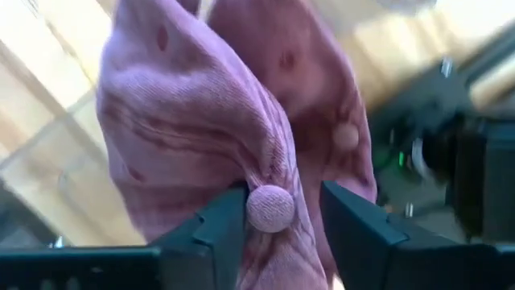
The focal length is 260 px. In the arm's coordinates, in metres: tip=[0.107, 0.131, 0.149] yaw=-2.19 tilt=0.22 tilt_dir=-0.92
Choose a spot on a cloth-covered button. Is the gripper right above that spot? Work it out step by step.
Cloth-covered button: at (269, 208)
Where the gripper would land: (286, 190)
Offset right in the image ≈ -0.009 m
Offset up in the image ≈ 0.000 m
Image right, in the arm's axes = (cos(yaw), sin(yaw)) = (cos(-2.19), sin(-2.19)) = (-0.580, -0.814)
Image up, in the arm's axes = (-sin(yaw), cos(yaw)) = (0.814, -0.580)
Move = offset right · image right + offset up · image up = -0.009 · (-0.580, -0.814) + 0.000 · (0.814, -0.580) = (0.005, 0.007) m
Target = tip + move = (0.107, 0.131) + (0.005, 0.007) = (0.112, 0.138) m
Distance to move = √(0.005² + 0.007²) = 0.009 m
Lined up (within 0.02 m)? 0.009 < 0.02, so yes
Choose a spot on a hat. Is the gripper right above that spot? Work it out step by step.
Hat: at (201, 120)
Where the gripper would land: (286, 190)
Offset right in the image ≈ -0.034 m
Offset up in the image ≈ 0.029 m
Image right, in the arm's axes = (cos(yaw), sin(yaw)) = (cos(-2.19), sin(-2.19)) = (-0.580, -0.814)
Image up, in the arm's axes = (-sin(yaw), cos(yaw)) = (0.814, -0.580)
Move = offset right · image right + offset up · image up = -0.034 · (-0.580, -0.814) + 0.029 · (0.814, -0.580) = (0.043, 0.011) m
Target = tip + move = (0.107, 0.131) + (0.043, 0.011) = (0.150, 0.142) m
Distance to move = √(0.043² + 0.011²) = 0.044 m
Lined up (within 0.02 m)? 0.044 ≥ 0.02, so no
